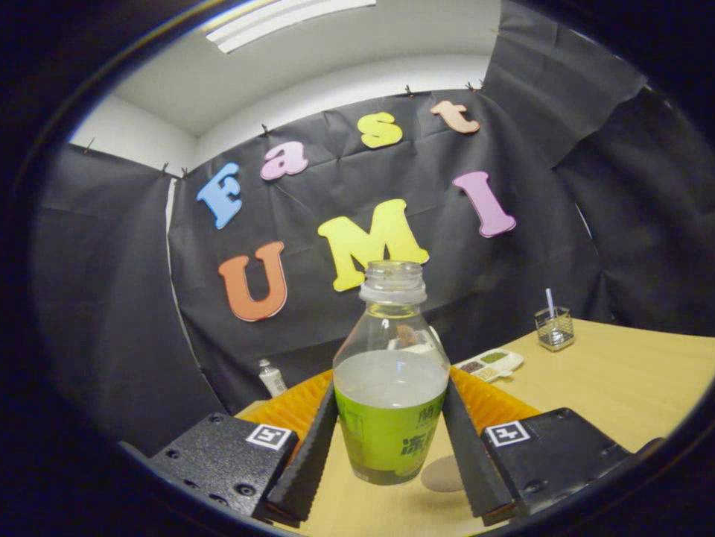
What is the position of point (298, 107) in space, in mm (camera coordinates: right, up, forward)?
(-385, 1049, 1031)

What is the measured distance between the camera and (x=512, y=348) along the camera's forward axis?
536 millimetres

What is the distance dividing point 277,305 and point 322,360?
0.858 ft

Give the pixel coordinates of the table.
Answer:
(615, 380)

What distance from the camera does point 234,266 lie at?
0.844m

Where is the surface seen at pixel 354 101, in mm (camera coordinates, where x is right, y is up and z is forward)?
(-62, 1014, 965)

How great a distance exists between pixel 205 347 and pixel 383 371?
38.74 inches

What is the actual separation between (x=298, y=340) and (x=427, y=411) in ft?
2.403

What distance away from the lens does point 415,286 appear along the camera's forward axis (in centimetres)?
10.6

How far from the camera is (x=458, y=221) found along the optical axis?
0.736 meters

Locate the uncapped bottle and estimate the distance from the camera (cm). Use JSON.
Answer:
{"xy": [389, 388], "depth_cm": 9.1}

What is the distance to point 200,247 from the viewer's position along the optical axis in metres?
0.873

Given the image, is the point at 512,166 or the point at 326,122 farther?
the point at 326,122

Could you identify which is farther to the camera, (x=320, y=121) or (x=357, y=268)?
(x=320, y=121)

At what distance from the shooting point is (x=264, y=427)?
0.066 metres

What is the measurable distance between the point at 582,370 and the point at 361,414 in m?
0.465

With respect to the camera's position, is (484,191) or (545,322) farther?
(484,191)

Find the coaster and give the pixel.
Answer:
(443, 474)

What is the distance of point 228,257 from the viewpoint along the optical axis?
85.5cm

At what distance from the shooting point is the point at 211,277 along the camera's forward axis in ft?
2.754
